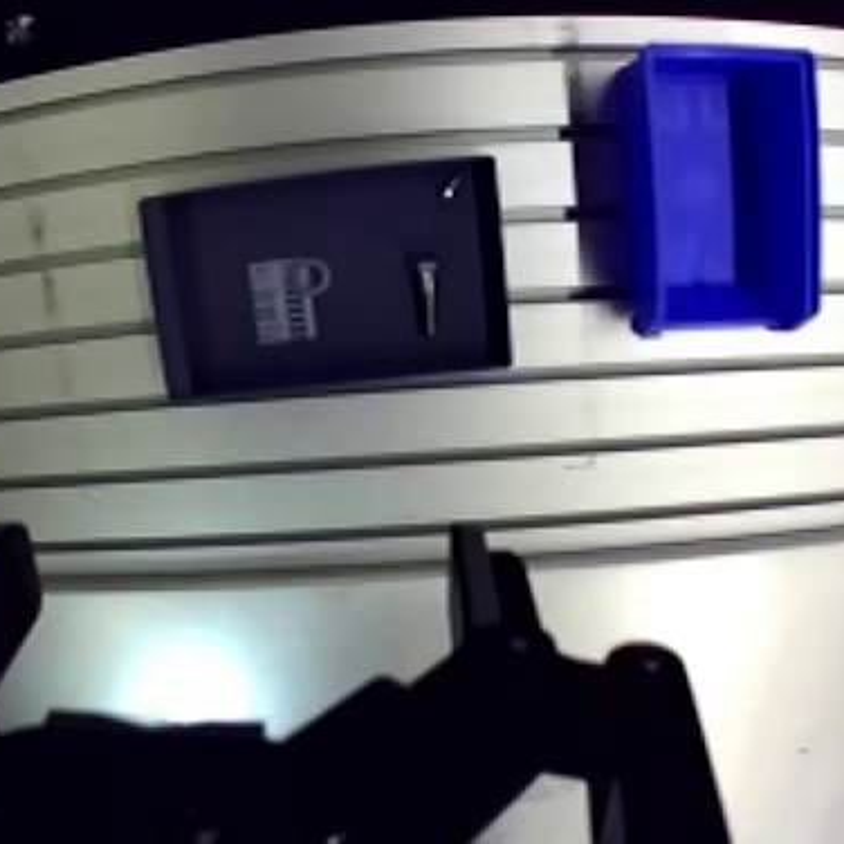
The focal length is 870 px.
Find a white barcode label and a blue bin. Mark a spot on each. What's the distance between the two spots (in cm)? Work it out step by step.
White barcode label: at (292, 279), depth ≈ 51.4 cm
Blue bin: at (717, 102), depth ≈ 47.5 cm
Difference in the image plane ≈ 28.4 cm
Depth difference = 51.4 - 47.5 = 3.9 cm
Total distance = √(difference in the image plane² + depth difference²) = √(28.4² + 3.9²) = 28.7 cm
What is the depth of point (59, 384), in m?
0.55
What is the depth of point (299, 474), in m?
0.56
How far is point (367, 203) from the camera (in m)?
0.50
